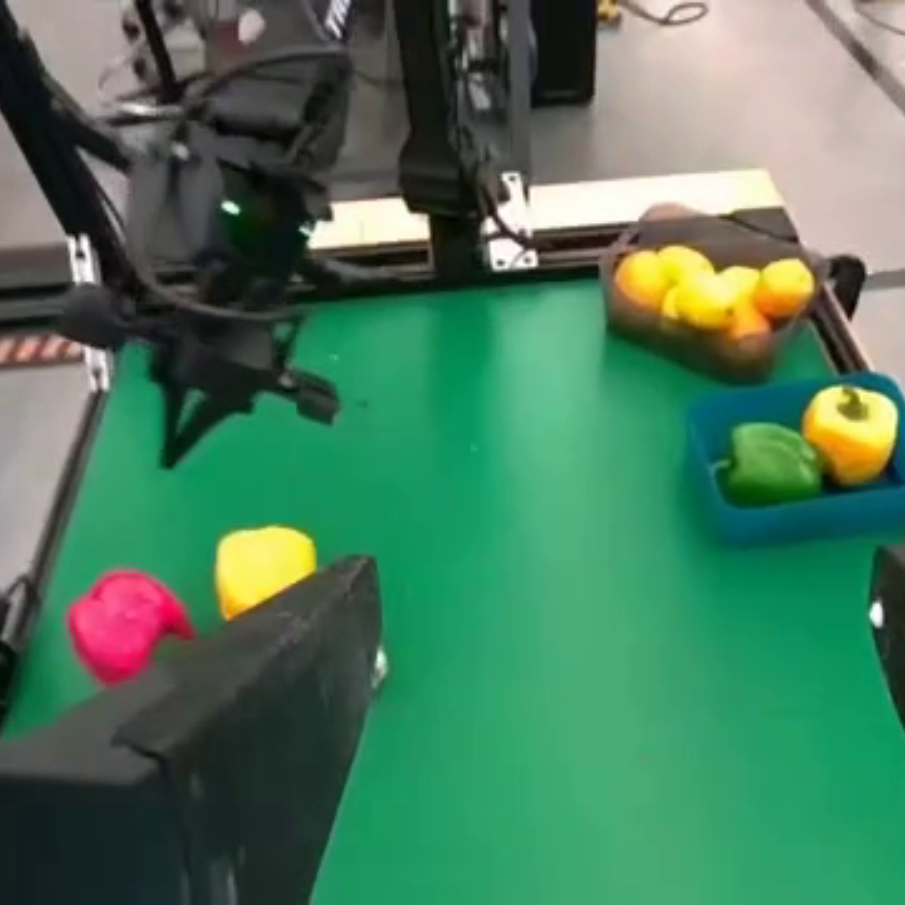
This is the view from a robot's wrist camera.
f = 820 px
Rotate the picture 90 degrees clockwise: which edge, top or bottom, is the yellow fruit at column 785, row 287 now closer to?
bottom
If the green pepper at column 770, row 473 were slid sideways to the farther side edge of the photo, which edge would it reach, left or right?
left
